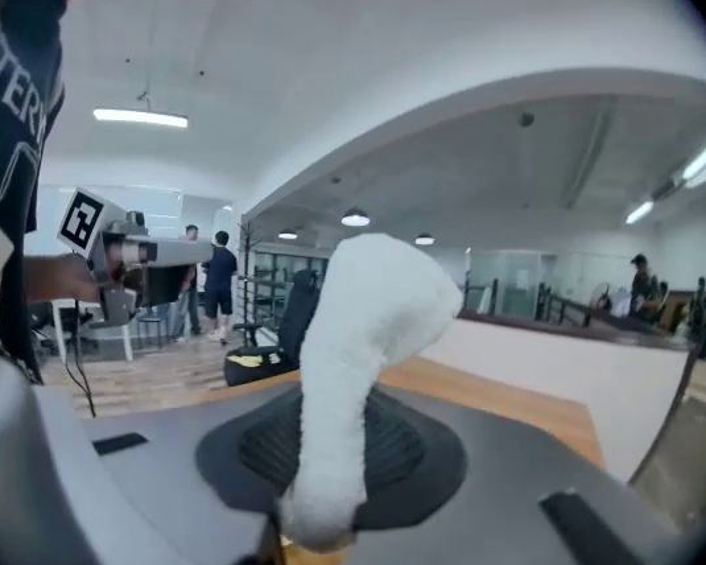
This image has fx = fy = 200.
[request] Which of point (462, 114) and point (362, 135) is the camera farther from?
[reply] point (362, 135)
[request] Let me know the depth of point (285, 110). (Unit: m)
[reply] 2.22 m
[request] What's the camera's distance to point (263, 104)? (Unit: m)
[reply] 2.25 m
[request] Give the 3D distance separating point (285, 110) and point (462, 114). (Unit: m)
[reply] 2.52 m
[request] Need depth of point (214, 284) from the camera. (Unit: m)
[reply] 2.92 m
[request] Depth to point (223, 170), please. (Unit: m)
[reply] 2.79 m
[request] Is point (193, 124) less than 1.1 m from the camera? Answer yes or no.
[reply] no
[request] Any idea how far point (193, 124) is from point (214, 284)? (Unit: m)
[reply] 2.80 m
